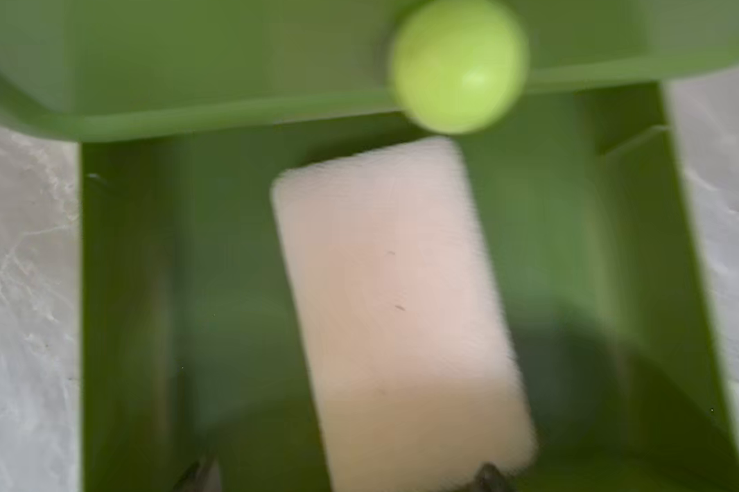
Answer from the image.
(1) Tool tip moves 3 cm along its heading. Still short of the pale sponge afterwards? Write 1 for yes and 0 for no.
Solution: 1
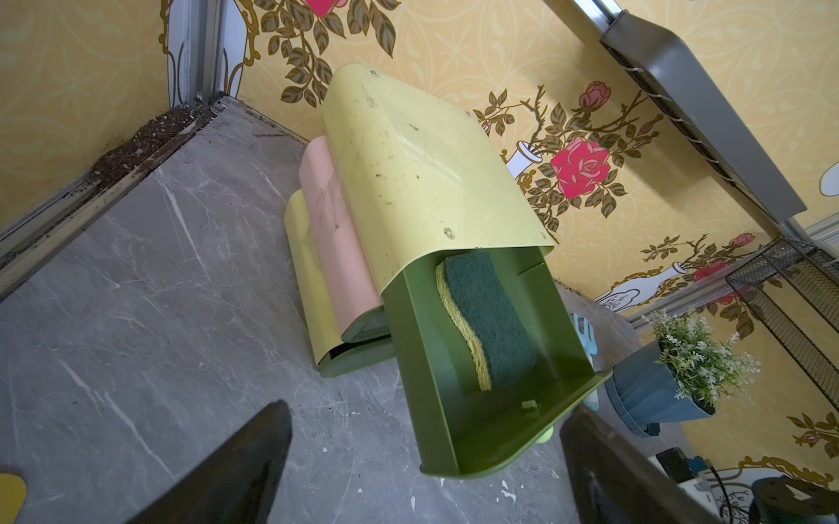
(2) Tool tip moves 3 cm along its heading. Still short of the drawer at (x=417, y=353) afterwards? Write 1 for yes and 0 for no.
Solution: 1
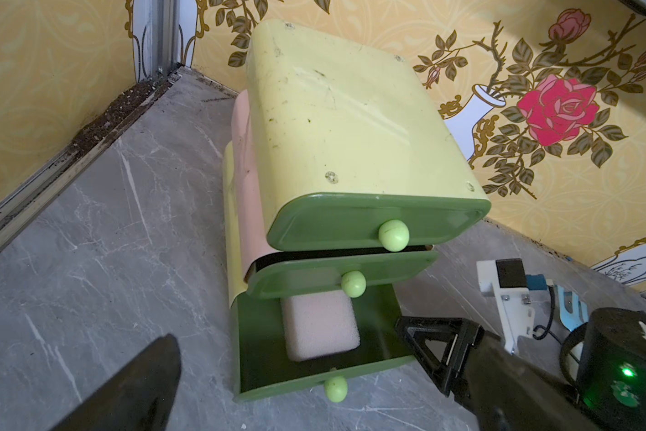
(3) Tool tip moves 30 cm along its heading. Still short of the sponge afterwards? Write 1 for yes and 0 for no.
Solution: 0
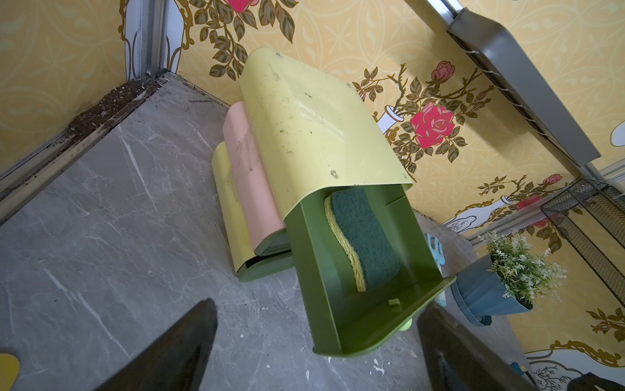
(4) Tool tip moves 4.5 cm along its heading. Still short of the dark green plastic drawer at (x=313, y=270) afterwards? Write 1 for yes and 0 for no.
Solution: 1
